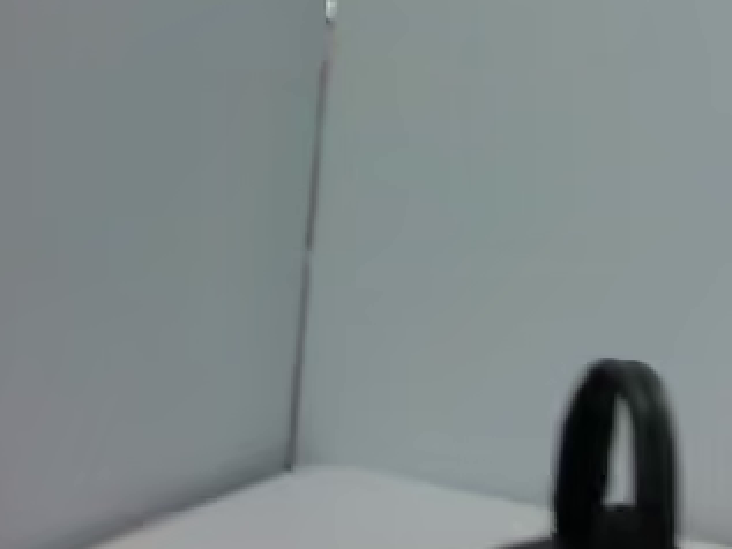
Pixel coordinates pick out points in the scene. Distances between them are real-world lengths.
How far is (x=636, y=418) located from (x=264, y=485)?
1.559ft

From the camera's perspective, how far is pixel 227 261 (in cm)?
82.9

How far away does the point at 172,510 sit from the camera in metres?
0.809

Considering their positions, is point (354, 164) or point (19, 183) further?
point (354, 164)

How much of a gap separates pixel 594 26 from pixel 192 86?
0.822 feet

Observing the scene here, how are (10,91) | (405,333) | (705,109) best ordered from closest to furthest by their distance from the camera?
(10,91) < (705,109) < (405,333)

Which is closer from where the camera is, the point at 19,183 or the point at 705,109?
the point at 19,183

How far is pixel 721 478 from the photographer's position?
0.845 meters

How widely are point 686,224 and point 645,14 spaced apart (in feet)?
0.414

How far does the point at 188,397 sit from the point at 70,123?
203mm

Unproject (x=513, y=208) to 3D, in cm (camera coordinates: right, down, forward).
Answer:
(9.1, -4.1, 87.8)

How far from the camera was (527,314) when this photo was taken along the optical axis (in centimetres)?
88.0

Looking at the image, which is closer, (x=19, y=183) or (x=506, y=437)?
(x=19, y=183)

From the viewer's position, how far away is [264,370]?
2.922 feet

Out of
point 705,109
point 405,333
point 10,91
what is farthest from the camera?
point 405,333

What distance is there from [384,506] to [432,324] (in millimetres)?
124

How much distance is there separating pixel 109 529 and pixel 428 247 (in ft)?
0.912

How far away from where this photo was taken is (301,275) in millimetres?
925

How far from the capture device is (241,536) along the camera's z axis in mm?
766

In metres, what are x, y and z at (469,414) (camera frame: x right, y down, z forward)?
(0.065, 0.088, 0.901)

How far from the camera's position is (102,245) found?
2.324 ft

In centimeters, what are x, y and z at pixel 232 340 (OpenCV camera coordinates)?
(-8.1, 4.0, 84.7)

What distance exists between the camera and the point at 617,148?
850 mm
